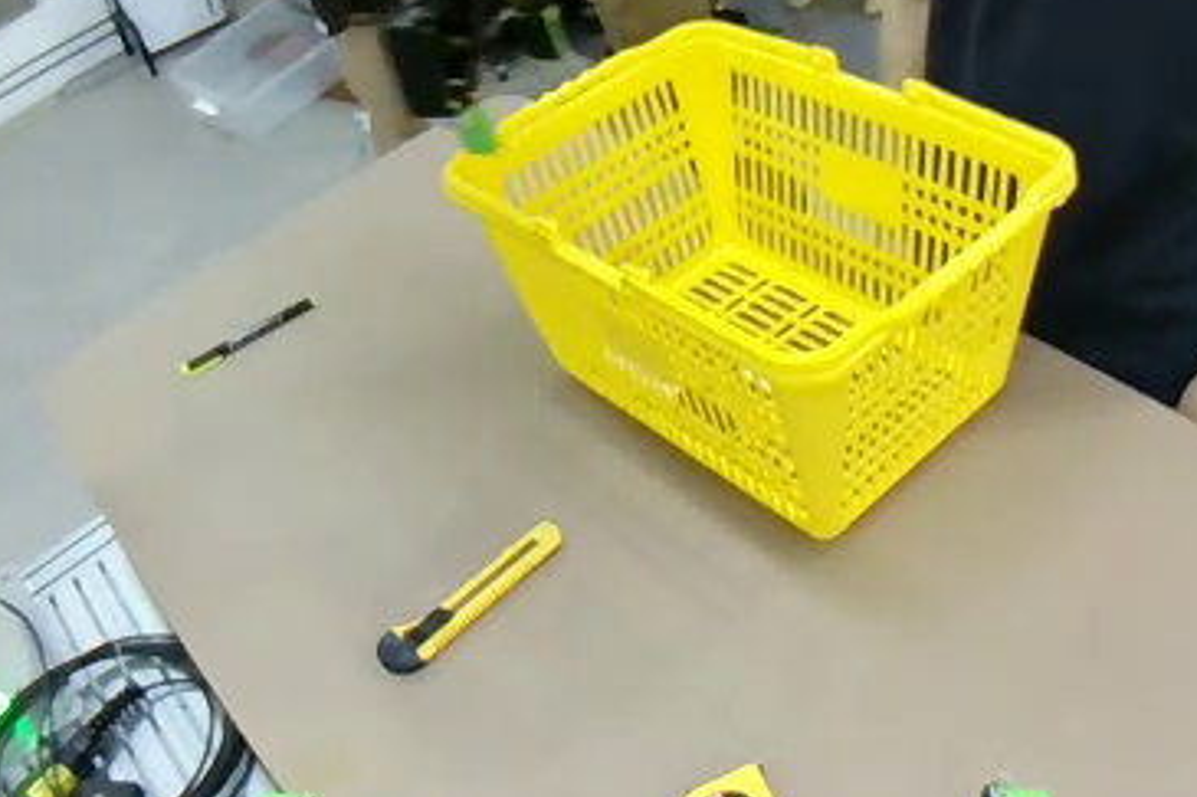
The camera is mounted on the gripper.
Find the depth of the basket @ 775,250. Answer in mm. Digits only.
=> 930
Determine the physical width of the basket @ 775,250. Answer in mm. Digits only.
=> 371
